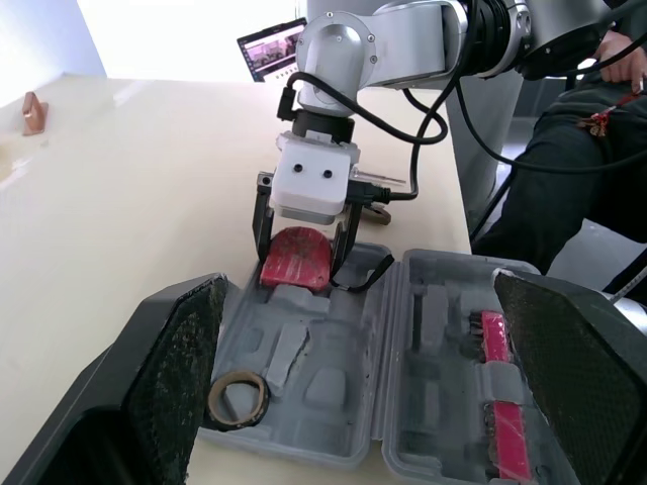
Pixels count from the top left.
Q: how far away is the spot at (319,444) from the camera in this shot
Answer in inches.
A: 9.5 inches.
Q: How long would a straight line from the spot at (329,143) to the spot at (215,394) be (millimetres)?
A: 186 millimetres.
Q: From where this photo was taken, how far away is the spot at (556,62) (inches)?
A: 12.5 inches.
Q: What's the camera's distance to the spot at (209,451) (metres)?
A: 0.244 metres.
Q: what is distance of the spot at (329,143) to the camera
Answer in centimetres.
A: 28.3 centimetres.
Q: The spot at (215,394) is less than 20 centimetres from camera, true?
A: No.
